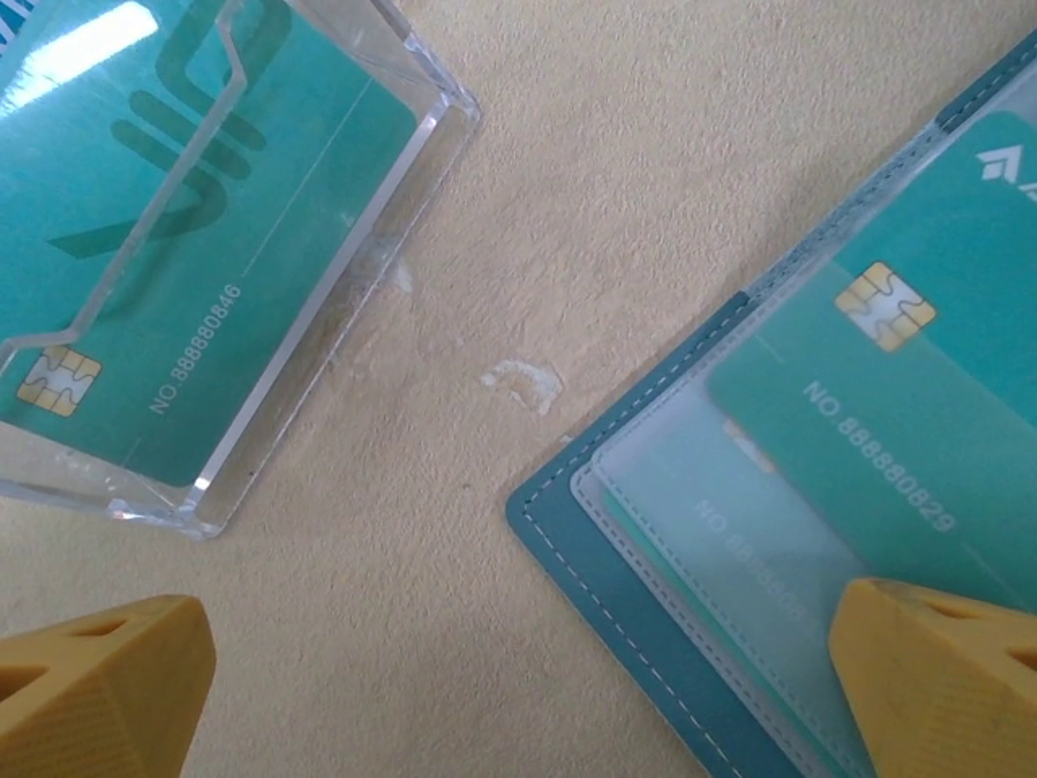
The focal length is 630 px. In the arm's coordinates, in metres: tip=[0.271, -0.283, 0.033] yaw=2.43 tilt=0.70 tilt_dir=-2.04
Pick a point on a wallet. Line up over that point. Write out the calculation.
Wallet: at (648, 602)
Where the gripper would land: (538, 600)
Gap right in the picture ≈ 0.019 m
Gap up in the picture ≈ 0.001 m
Picture right, in the arm's axes = (cos(yaw), sin(yaw)) = (cos(2.43), sin(2.43)) = (-0.757, 0.653)
Picture up, in the arm's axes = (-sin(yaw), cos(yaw)) = (-0.653, -0.757)
Move = gap right * picture right + gap up * picture up = 0.019 * (-0.757, 0.653) + 0.001 * (-0.653, -0.757) = (-0.015, 0.012) m
Goal = tip + move = (0.271, -0.283) + (-0.015, 0.012) = (0.256, -0.271) m
Length of the move = sqrt((-0.015)^2 + 0.012^2) = 0.019 m
Lined up before the move (within 0.02 m)? 0.019 < 0.02, so yes
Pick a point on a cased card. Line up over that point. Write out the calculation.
Cased card: at (180, 213)
Where the gripper would land: (538, 600)
Gap right in the picture ≈ -0.057 m
Gap up in the picture ≈ 0.064 m
Picture right, in the arm's axes = (cos(yaw), sin(yaw)) = (cos(2.43), sin(2.43)) = (-0.757, 0.653)
Picture up, in the arm's axes = (-sin(yaw), cos(yaw)) = (-0.653, -0.757)
Move = gap right * picture right + gap up * picture up = -0.057 * (-0.757, 0.653) + 0.064 * (-0.653, -0.757) = (0.001, -0.086) m
Goal = tip + move = (0.271, -0.283) + (0.001, -0.086) = (0.272, -0.369) m
Length of the move = sqrt(0.001^2 + (-0.086)^2) = 0.086 m
Lined up before the move (within 0.02 m)? 0.086 >= 0.02, so no
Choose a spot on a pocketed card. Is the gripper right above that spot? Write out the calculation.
Pocketed card: at (908, 407)
Where the gripper would land: (538, 600)
Gap right in the picture ≈ 0.060 m
Gap up in the picture ≈ 0.031 m
Picture right, in the arm's axes = (cos(yaw), sin(yaw)) = (cos(2.43), sin(2.43)) = (-0.757, 0.653)
Picture up, in the arm's axes = (-sin(yaw), cos(yaw)) = (-0.653, -0.757)
Move = gap right * picture right + gap up * picture up = 0.060 * (-0.757, 0.653) + 0.031 * (-0.653, -0.757) = (-0.066, 0.016) m
Goal = tip + move = (0.271, -0.283) + (-0.066, 0.016) = (0.205, -0.267) m
Length of the move = sqrt((-0.066)^2 + 0.016^2) = 0.068 m
Lined up (within 0.02 m)? 0.068 >= 0.02, so no
